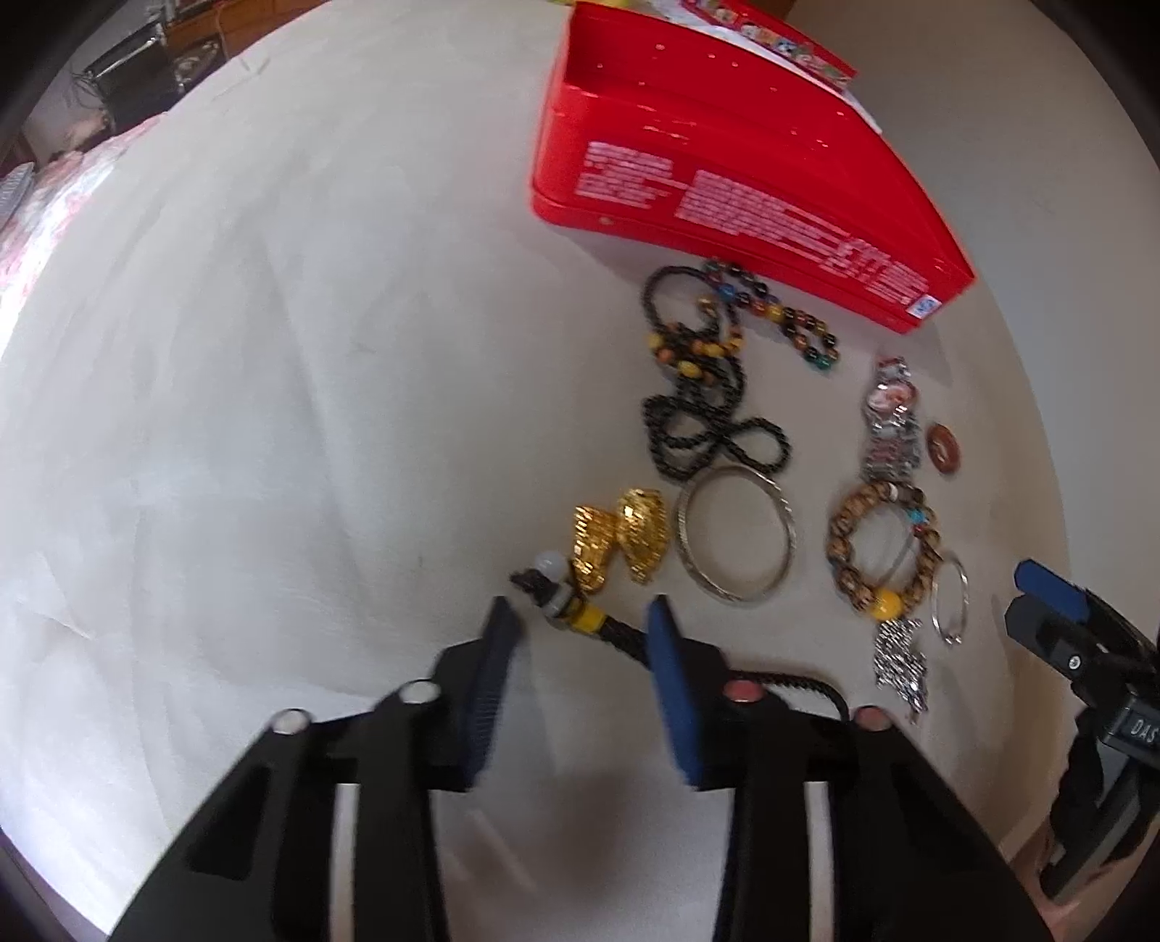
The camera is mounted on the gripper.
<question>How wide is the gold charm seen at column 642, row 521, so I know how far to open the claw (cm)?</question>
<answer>1.7 centimeters.</answer>
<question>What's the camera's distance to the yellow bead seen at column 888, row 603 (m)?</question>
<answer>0.150 meters.</answer>
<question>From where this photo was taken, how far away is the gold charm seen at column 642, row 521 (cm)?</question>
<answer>13.8 centimeters.</answer>
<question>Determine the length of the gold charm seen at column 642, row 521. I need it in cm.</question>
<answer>2.9 centimeters.</answer>
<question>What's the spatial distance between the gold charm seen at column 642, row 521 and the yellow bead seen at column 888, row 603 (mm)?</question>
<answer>116 millimeters.</answer>
